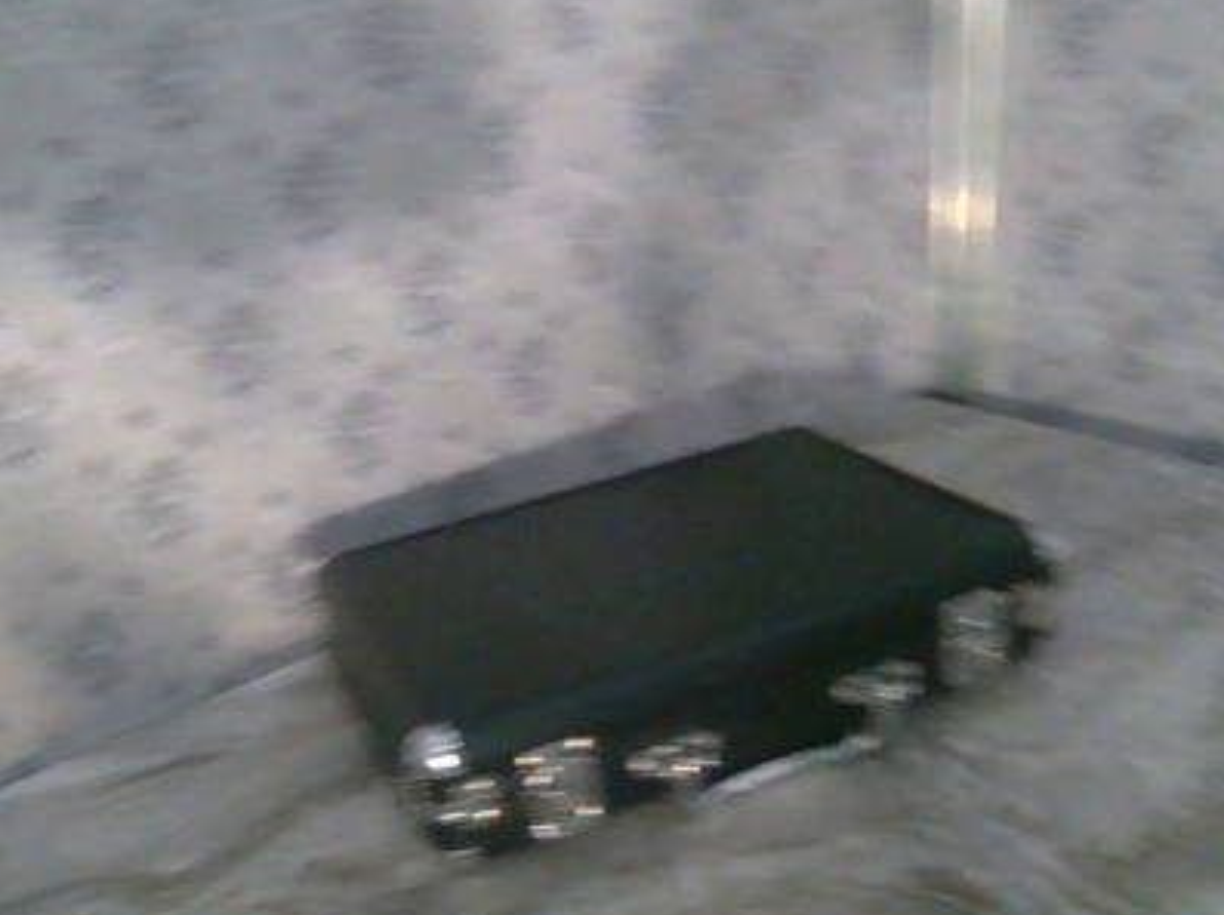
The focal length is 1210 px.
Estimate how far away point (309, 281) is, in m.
0.631
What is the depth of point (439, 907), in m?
0.472
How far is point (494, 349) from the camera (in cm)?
70.6
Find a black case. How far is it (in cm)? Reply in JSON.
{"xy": [562, 660], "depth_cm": 49.0}
